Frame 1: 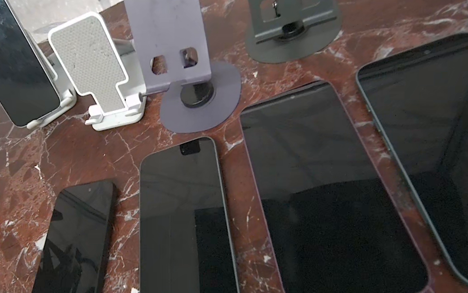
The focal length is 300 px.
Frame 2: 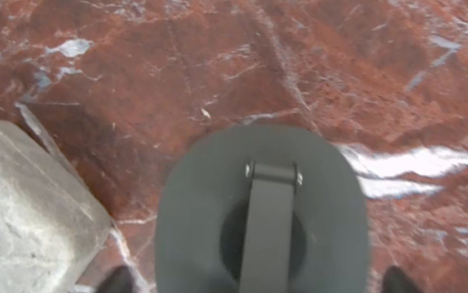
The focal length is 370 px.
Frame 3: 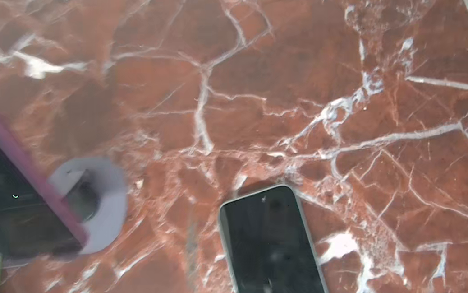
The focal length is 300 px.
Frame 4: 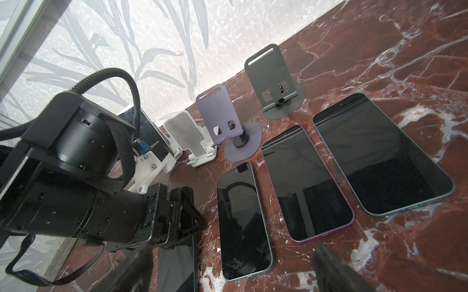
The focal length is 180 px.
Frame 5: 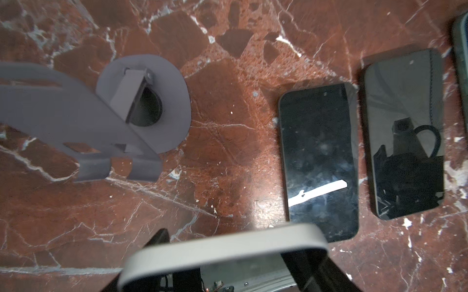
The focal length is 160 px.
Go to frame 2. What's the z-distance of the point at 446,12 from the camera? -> 142 millimeters
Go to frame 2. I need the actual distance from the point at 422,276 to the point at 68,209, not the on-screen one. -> 137 millimeters
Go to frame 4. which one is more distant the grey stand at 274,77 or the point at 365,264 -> the grey stand at 274,77
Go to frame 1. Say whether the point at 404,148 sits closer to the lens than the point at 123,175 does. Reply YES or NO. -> YES
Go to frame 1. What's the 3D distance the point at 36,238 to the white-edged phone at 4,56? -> 203 millimeters
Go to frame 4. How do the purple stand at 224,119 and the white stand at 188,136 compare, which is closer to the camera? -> the purple stand
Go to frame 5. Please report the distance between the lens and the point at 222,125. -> 156 millimeters
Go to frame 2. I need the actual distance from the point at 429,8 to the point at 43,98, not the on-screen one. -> 167 millimeters
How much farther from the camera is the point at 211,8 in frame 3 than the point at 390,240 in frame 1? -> 121 millimeters
